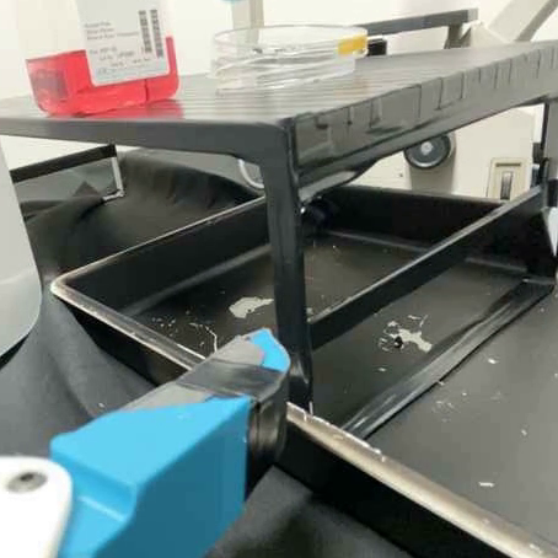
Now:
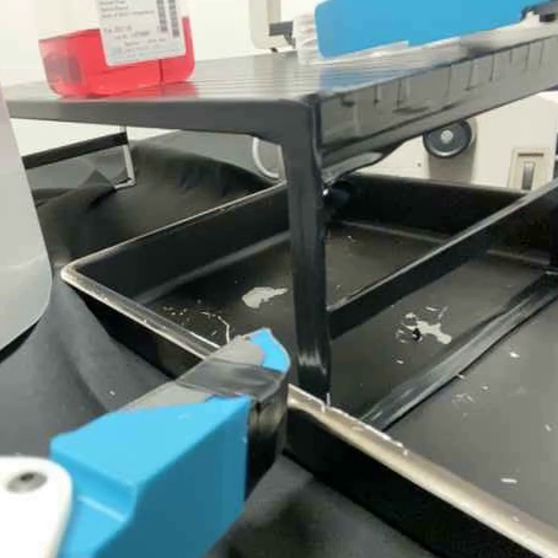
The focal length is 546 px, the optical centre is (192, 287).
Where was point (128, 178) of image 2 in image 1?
[117, 190]
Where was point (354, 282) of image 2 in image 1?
[337, 291]
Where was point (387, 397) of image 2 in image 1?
[368, 406]
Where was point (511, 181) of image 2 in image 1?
[490, 191]
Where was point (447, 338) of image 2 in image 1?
[428, 346]
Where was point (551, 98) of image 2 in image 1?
[525, 110]
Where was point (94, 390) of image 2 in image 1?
[84, 403]
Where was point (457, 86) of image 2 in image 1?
[428, 106]
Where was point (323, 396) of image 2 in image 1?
[306, 405]
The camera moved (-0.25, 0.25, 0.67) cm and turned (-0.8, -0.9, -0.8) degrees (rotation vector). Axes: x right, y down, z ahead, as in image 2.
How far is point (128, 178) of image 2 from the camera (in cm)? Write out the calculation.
In image 1: (117, 190)
Lens distortion: small
Corrected for the turn = (117, 190) rotated by (0.8, 0.9, 0.8) degrees = (127, 181)
Shift in y = 181 - 178 = 3 px, too small to triangulate
Depth ≈ 75.6 cm
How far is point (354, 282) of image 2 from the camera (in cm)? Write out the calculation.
In image 1: (337, 291)
Lens distortion: small
Corrected for the turn = (337, 291) rotated by (0.8, 0.9, 0.8) degrees = (346, 285)
Shift in x = 346 - 354 = -8 px, too small to triangulate
Depth ≈ 38.4 cm
